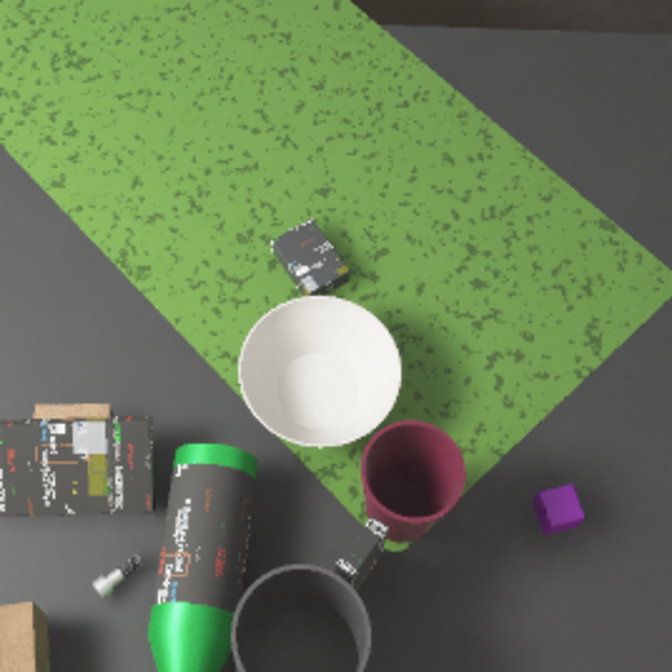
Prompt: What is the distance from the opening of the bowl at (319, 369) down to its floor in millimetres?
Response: 45

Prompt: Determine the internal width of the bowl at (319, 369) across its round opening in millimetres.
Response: 120

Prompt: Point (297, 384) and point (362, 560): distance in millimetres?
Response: 188

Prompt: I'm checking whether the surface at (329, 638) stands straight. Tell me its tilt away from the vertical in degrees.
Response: 90

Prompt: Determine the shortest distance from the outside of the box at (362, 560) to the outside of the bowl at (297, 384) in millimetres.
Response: 67

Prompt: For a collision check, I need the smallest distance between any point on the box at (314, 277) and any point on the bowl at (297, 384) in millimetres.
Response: 27

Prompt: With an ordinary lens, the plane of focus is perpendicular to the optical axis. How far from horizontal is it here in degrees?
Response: 24

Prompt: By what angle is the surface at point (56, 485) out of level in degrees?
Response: 39

